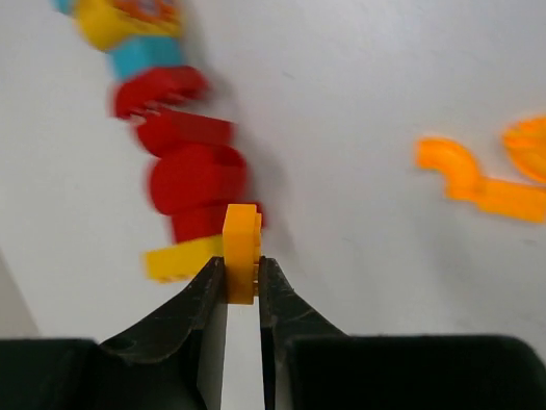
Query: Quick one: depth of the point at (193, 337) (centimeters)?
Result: 7.8 centimeters from the camera.
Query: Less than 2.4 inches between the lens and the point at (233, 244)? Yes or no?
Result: No.
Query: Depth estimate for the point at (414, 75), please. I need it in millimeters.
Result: About 219 millimeters from the camera.
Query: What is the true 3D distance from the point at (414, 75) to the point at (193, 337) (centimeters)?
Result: Estimated: 19.2 centimeters.
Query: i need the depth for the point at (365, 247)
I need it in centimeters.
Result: The point at (365, 247) sits about 26.3 centimeters away.
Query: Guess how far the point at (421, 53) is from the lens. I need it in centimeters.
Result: Looks like 21.4 centimeters.
